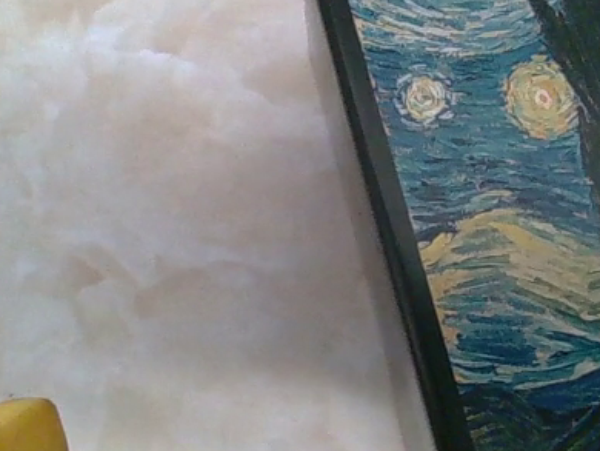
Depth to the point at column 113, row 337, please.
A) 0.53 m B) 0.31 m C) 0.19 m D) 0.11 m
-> C) 0.19 m
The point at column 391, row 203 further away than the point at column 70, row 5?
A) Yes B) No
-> B) No
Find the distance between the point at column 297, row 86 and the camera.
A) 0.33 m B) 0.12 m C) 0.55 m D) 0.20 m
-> D) 0.20 m
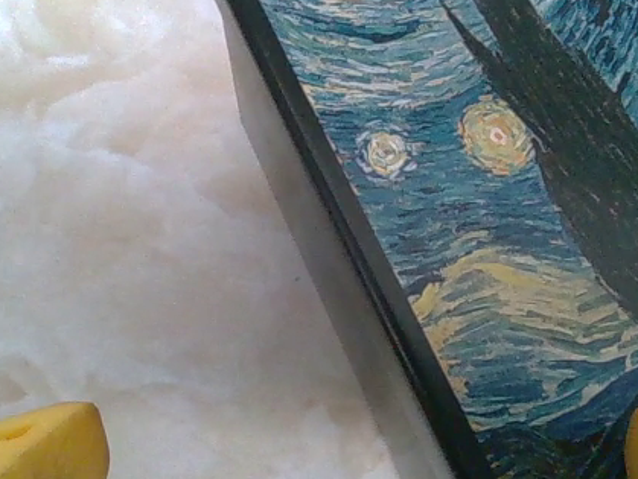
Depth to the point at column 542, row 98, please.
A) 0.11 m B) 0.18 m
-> A) 0.11 m
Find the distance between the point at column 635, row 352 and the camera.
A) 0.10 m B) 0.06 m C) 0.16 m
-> A) 0.10 m
